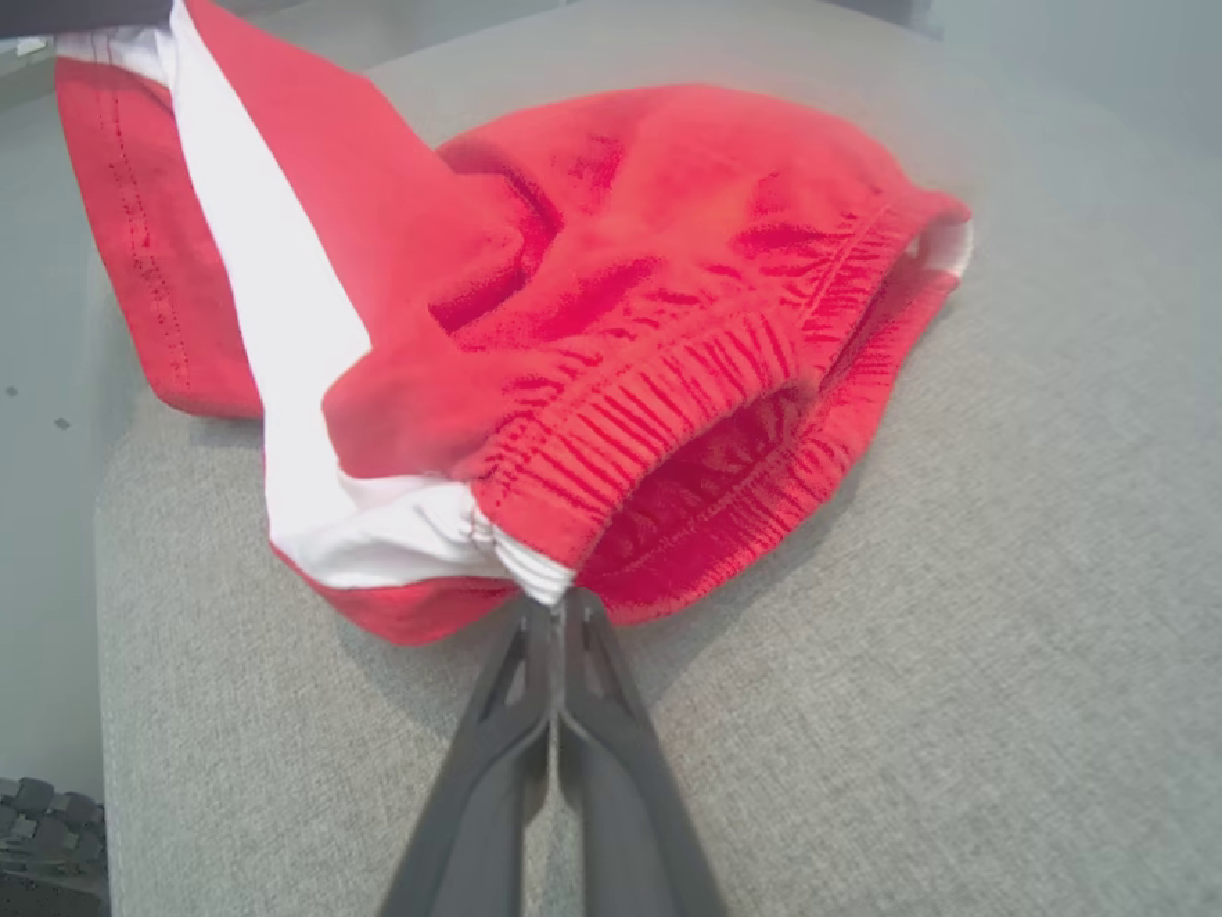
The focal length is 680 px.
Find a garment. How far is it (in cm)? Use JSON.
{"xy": [327, 261], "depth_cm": 15.7}
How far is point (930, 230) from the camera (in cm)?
20.0
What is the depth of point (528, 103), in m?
0.375
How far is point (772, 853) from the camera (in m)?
0.132
